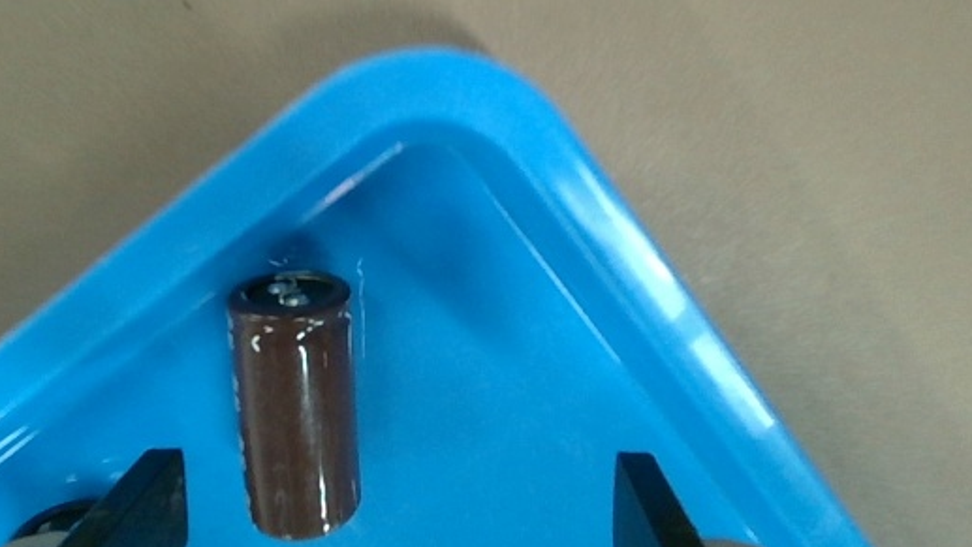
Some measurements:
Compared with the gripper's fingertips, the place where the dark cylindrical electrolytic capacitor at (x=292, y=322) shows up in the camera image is higher.
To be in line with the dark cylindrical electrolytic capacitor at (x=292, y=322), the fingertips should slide 2.1 cm to the left.
